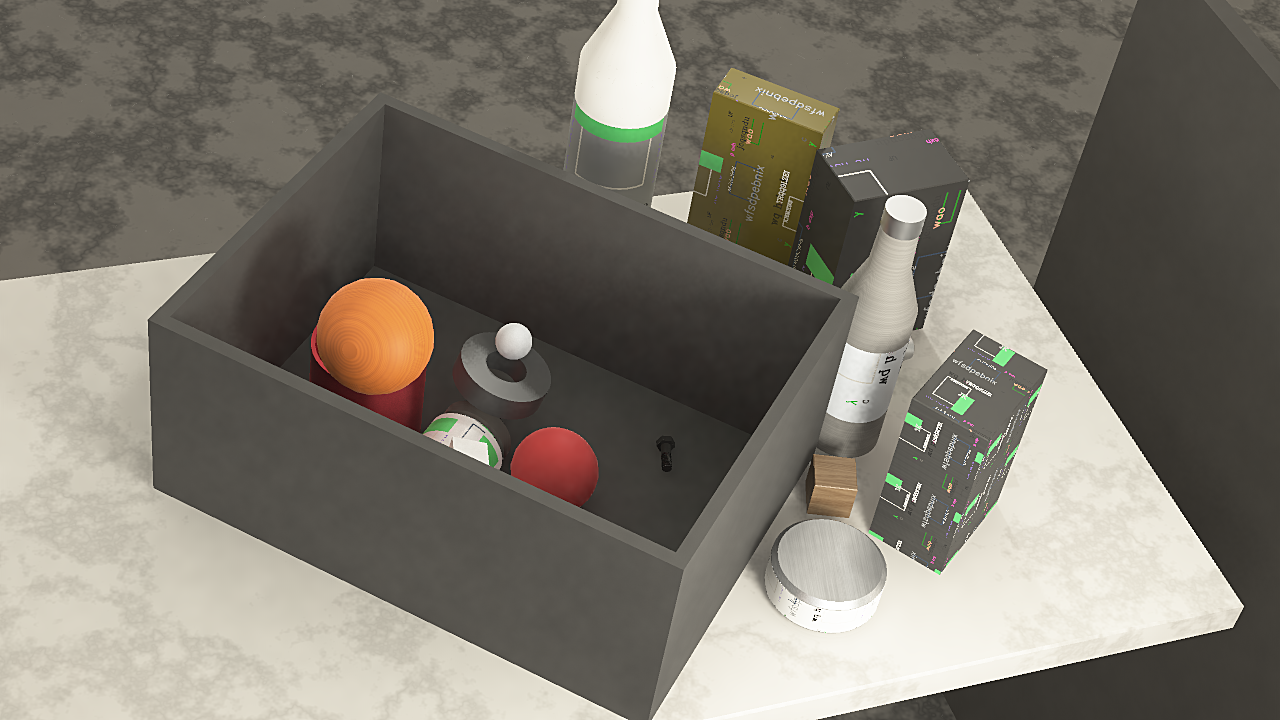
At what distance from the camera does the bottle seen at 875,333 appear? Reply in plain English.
The camera depth at the bottle seen at 875,333 is 1.58 m.
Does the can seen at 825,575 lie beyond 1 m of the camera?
yep
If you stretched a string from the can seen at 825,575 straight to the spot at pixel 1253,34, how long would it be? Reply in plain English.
Taking depth into account, the can seen at 825,575 and the spot at pixel 1253,34 are 0.62 m apart.
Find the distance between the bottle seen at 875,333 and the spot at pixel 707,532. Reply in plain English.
The estimated distance from the spot at pixel 707,532 to the bottle seen at 875,333 is 0.28 m.
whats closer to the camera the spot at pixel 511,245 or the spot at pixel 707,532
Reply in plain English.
Between the spot at pixel 511,245 and the spot at pixel 707,532, the one closer to the camera is the spot at pixel 707,532.
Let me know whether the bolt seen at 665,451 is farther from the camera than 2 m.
nope
